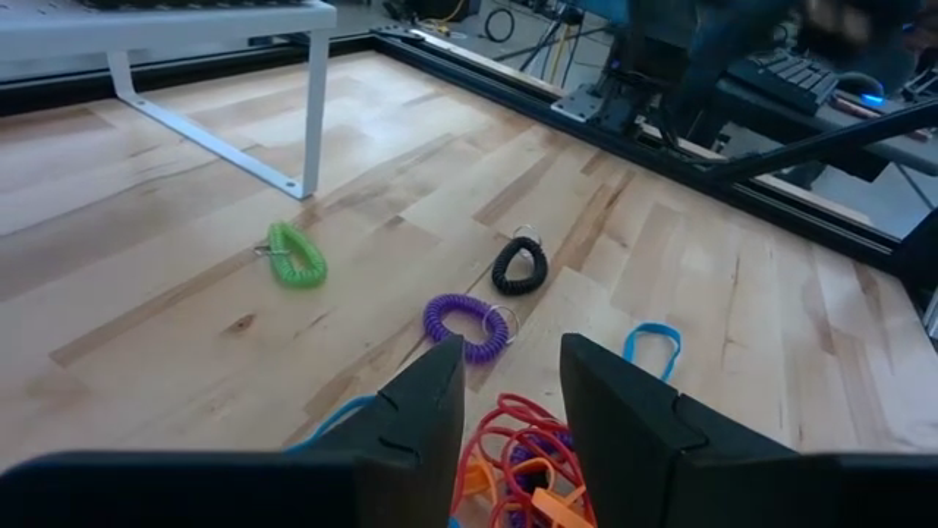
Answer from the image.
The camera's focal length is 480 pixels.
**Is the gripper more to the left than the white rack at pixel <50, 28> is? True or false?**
false

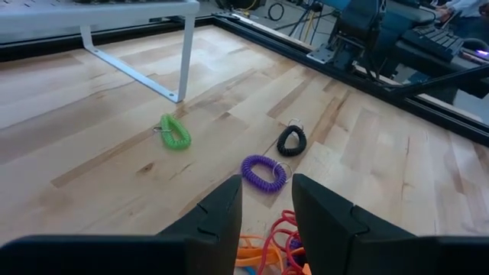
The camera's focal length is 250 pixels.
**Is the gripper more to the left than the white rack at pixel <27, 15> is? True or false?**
false

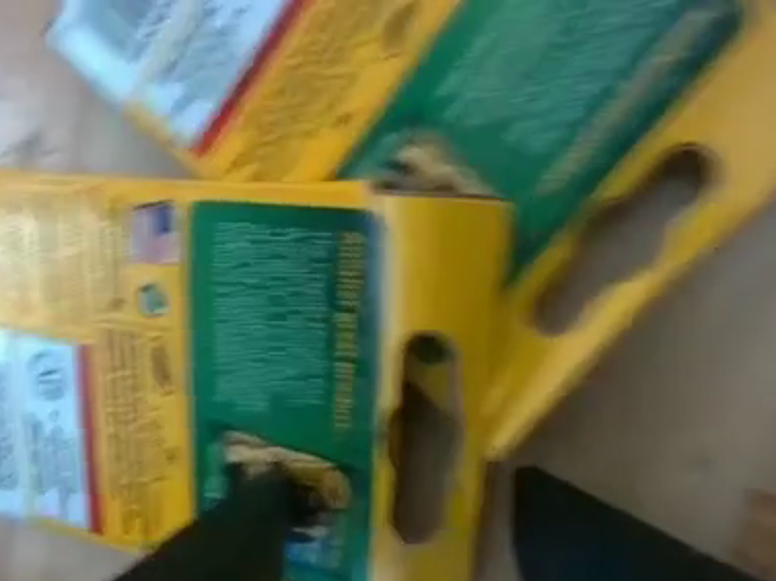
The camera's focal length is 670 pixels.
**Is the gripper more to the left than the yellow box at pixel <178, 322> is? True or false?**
false

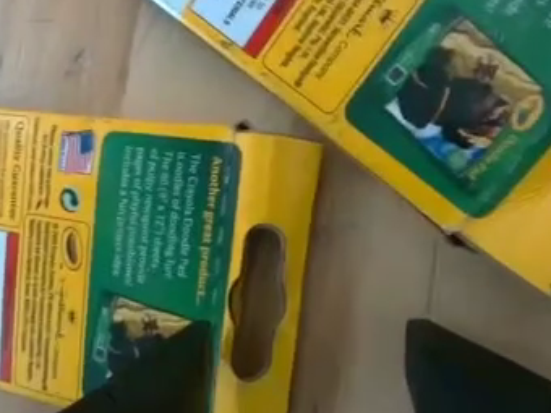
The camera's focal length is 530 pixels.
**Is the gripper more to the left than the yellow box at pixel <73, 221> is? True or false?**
false

